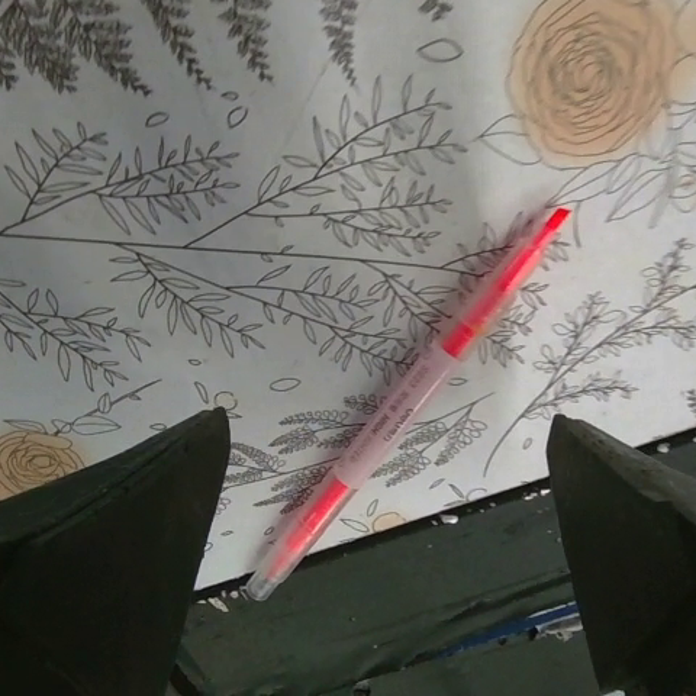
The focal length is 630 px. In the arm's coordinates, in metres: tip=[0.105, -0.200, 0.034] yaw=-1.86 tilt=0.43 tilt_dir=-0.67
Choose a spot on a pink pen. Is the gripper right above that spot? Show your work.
Pink pen: at (412, 392)
Where the gripper would land: (368, 382)
Offset right in the picture ~ 0.011 m
Offset up in the picture ~ 0.001 m
Picture right, in the arm's axes = (cos(yaw), sin(yaw)) = (cos(-1.86), sin(-1.86)) = (-0.285, -0.958)
Picture up, in the arm's axes = (-sin(yaw), cos(yaw)) = (0.958, -0.285)
Move = offset right * picture right + offset up * picture up = 0.011 * (-0.285, -0.958) + 0.001 * (0.958, -0.285) = (-0.002, -0.011) m
New position = tip + move = (0.105, -0.200) + (-0.002, -0.011) = (0.103, -0.211) m
Length of the move = sqrt((-0.002)**2 + (-0.011)**2) = 0.011 m
Lined up (within 0.02 m)? 0.011 < 0.02, so yes
